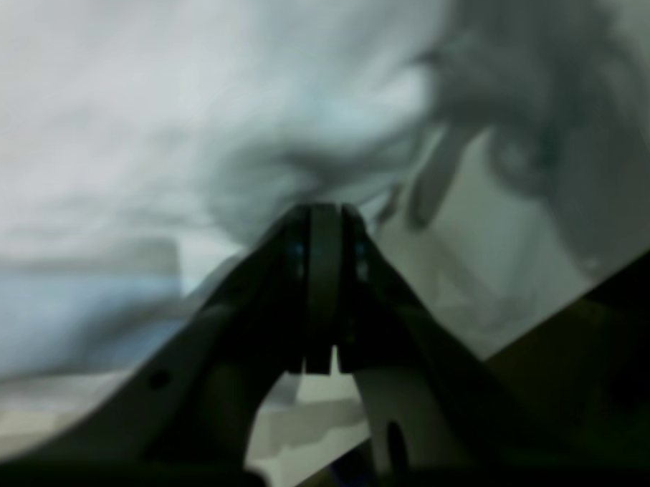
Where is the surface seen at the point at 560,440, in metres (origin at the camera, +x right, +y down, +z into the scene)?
(0.033, 0.028, 0.053)

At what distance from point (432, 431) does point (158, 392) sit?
43 millimetres

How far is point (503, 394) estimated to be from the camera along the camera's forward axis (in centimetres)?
6.0

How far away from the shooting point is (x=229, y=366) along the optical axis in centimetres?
7.1

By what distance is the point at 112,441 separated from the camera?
50mm

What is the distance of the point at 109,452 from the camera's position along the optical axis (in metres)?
0.048

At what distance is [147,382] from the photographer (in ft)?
0.198

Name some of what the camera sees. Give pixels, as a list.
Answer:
- T-shirt [74,134]

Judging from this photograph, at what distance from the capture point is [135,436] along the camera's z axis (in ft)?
0.166

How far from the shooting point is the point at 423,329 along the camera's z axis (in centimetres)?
7.1

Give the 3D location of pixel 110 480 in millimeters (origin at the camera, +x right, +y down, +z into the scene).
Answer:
(-21, 23, 37)

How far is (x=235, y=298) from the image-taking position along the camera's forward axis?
8.1 centimetres
